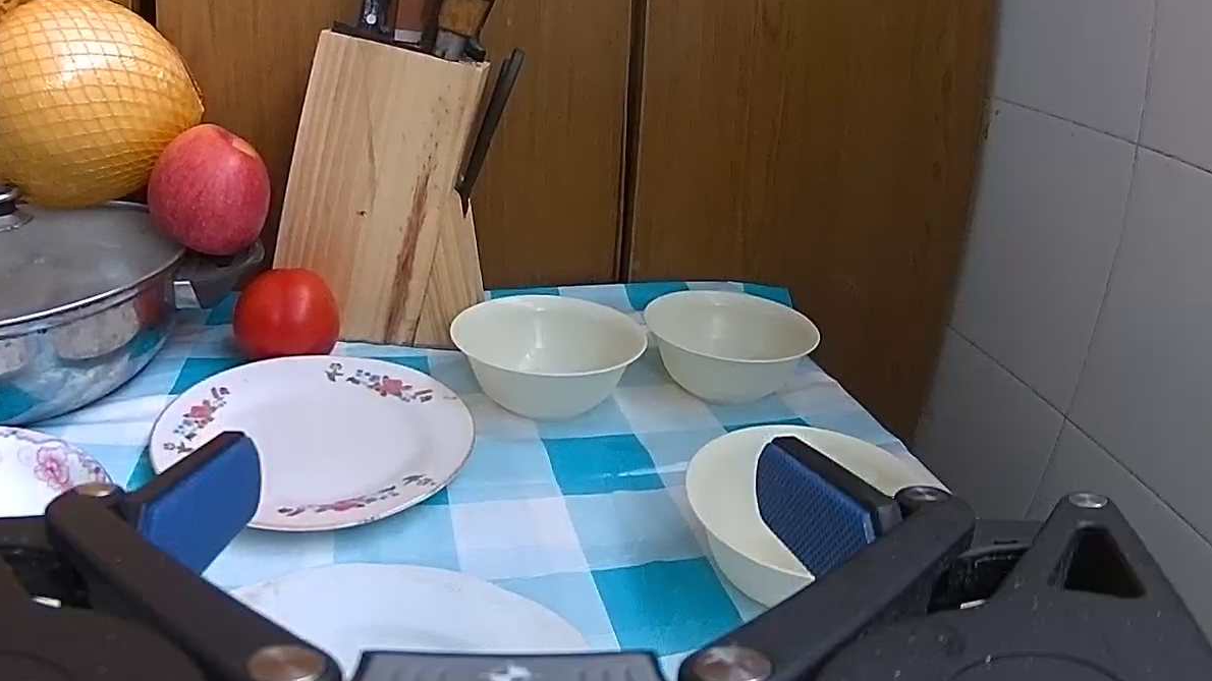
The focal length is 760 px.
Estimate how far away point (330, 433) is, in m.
0.41
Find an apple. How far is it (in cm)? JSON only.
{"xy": [209, 180], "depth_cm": 43.6}
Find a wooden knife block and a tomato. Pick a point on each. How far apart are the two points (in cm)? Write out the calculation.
Wooden knife block: at (374, 213), depth ≈ 50.4 cm
Tomato: at (288, 309), depth ≈ 46.6 cm
Offset in the image plane ≈ 8.0 cm
Depth offset = 50.4 - 46.6 = 3.8 cm
Distance = √(offset in the image plane² + depth offset²) = √(8.0² + 3.8²) = 8.9 cm
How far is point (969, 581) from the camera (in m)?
0.08
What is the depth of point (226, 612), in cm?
6.4
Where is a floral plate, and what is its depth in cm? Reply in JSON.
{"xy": [356, 442], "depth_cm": 40.0}
